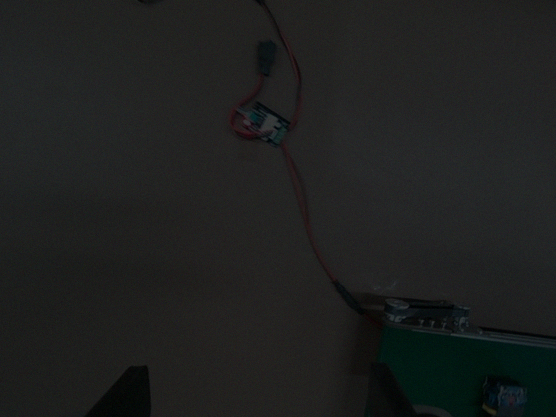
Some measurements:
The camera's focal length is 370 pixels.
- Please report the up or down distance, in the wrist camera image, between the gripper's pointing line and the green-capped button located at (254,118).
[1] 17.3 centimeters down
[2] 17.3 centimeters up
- 2
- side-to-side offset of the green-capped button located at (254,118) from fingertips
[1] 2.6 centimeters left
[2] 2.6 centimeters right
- 1
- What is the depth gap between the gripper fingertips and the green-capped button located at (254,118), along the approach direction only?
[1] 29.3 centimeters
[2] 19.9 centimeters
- 1
